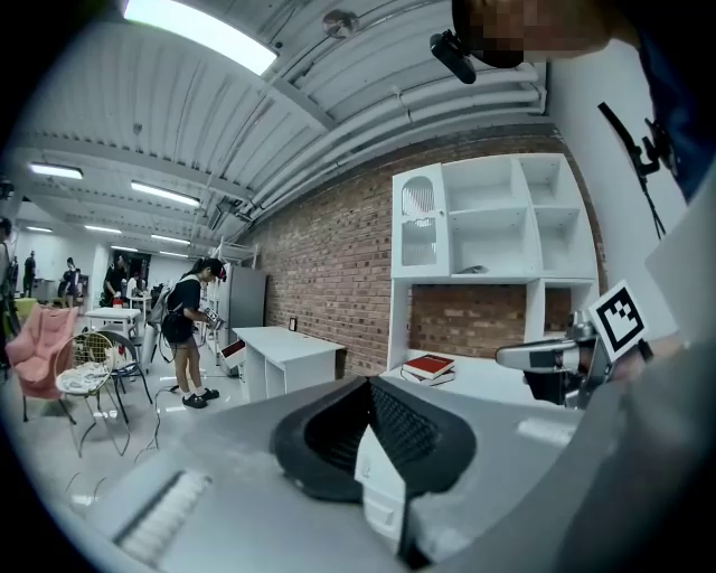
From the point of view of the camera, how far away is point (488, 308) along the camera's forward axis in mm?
852

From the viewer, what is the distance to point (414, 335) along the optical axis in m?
1.099

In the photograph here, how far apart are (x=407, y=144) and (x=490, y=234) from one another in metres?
1.126

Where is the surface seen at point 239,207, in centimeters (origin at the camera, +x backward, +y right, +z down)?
(-253.3, -222.3, -151.6)

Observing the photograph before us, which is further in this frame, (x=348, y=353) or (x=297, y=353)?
(x=348, y=353)

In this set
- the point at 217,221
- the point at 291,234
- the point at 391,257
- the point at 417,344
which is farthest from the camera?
the point at 217,221

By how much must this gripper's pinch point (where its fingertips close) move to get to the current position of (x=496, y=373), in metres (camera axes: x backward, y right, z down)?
(-0.587, 0.699, 0.383)

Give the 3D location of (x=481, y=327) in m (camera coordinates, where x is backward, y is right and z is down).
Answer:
(-0.865, 0.708, 0.219)

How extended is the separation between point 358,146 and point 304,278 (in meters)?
1.482

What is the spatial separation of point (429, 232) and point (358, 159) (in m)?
1.309

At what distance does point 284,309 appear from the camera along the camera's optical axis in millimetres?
2035

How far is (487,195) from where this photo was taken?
81.1 centimetres

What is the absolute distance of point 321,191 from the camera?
181.9 cm

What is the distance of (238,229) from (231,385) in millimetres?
3206

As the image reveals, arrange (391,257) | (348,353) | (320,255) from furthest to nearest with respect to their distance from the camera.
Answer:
(320,255)
(348,353)
(391,257)

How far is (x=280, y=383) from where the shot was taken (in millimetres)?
1220

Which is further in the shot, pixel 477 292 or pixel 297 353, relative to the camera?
pixel 297 353

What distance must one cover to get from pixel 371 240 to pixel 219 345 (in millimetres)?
2552

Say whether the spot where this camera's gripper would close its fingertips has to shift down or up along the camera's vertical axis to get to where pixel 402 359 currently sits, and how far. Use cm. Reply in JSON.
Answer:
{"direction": "down", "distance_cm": 38.2}

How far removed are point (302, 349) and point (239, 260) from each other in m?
2.861

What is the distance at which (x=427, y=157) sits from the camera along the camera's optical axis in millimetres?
1115

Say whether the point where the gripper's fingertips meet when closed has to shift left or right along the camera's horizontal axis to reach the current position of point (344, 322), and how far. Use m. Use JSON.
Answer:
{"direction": "left", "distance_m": 0.160}

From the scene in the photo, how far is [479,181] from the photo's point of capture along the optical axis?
0.799 meters

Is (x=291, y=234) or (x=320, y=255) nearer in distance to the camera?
(x=320, y=255)

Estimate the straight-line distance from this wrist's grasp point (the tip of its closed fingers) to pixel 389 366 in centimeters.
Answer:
84.6

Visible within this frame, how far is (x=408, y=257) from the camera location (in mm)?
843

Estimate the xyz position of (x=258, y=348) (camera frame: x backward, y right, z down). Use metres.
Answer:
(-1.126, -0.770, 0.440)
